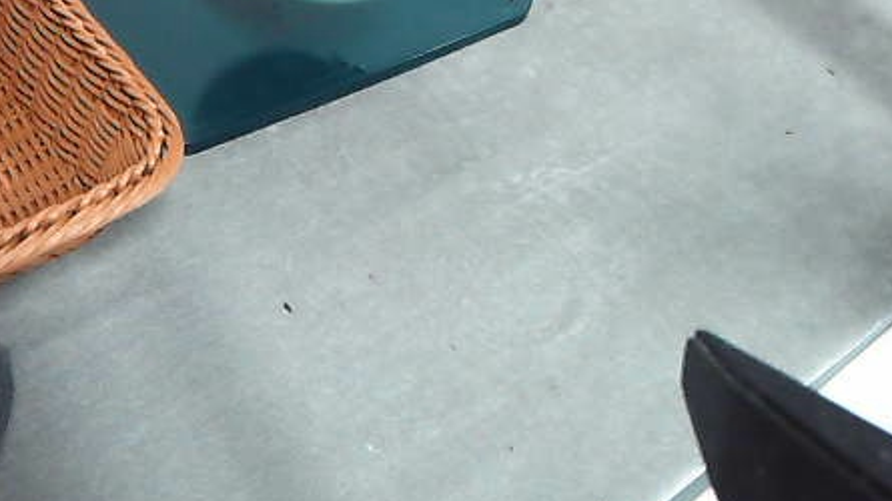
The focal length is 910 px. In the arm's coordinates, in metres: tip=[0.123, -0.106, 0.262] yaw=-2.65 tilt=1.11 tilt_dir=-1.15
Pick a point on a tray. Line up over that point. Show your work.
Tray: at (247, 45)
Where the gripper would land: below the image
Offset right in the image ≈ -0.026 m
Offset up in the image ≈ 0.322 m
Image right, in the arm's axes = (cos(yaw), sin(yaw)) = (cos(-2.65), sin(-2.65)) = (-0.882, -0.472)
Image up, in the arm's axes = (-sin(yaw), cos(yaw)) = (0.472, -0.882)
Move = offset right × image right + offset up × image up = -0.026 × (-0.882, -0.472) + 0.322 × (0.472, -0.882) = (0.175, -0.272) m
New position = tip + move = (0.123, -0.106) + (0.175, -0.272) = (0.298, -0.378) m
Distance to move = √(0.175² + (-0.272)²) = 0.323 m
Lined up before moving (within 0.02 m)? 0.323 ≥ 0.02, so no
